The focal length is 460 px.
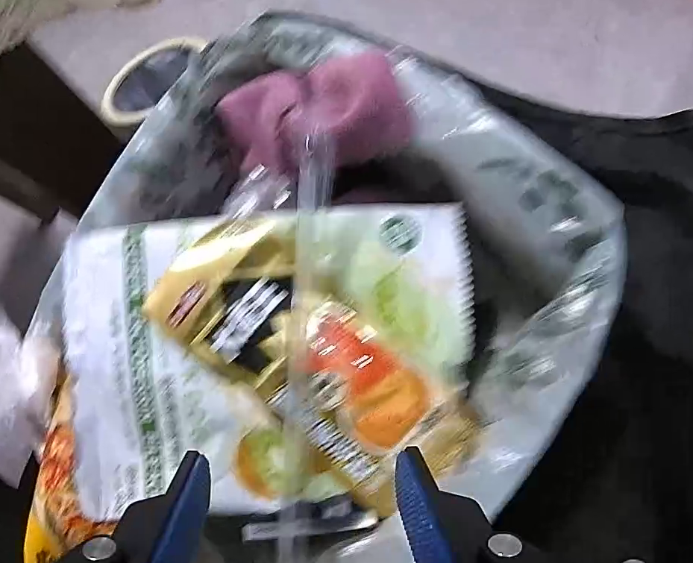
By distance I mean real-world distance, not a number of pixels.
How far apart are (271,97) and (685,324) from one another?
218mm

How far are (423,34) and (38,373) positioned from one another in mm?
1129

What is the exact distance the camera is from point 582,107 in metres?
0.87

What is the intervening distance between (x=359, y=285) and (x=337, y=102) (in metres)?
0.07

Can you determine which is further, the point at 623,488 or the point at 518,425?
the point at 623,488

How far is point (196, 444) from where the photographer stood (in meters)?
0.17

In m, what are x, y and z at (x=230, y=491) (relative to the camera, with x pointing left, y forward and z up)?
(0.048, 0.175, -0.088)

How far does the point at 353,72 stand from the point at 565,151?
0.16 meters

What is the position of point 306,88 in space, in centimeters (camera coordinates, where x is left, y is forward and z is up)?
(1.5, 18.3, 8.2)

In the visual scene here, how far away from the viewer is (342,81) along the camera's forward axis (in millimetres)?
173

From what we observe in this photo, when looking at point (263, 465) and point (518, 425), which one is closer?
point (518, 425)

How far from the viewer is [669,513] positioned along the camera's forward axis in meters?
0.14

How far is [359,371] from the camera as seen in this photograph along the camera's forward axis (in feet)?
0.57

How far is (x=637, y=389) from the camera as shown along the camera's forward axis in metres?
0.18

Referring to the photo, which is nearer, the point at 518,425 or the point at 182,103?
the point at 518,425

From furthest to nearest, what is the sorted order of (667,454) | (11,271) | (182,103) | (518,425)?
(11,271)
(182,103)
(667,454)
(518,425)

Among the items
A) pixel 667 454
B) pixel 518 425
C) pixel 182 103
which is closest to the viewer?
pixel 518 425

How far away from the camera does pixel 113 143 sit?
0.34m

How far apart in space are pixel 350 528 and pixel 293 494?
0.03 meters

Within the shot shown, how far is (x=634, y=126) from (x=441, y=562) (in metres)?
0.27

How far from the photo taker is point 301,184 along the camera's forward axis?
0.627 ft

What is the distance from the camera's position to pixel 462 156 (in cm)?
16.3

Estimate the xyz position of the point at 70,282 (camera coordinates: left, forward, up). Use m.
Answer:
(0.120, 0.176, 0.003)
